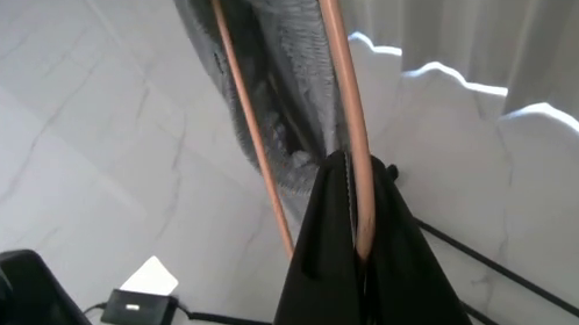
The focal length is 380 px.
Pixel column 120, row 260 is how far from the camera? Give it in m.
1.268m
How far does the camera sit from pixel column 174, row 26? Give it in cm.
206.9cm
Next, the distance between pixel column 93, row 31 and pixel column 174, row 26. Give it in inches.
20.6in
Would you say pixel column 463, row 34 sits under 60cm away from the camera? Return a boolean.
false
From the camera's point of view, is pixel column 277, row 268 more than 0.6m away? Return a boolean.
true
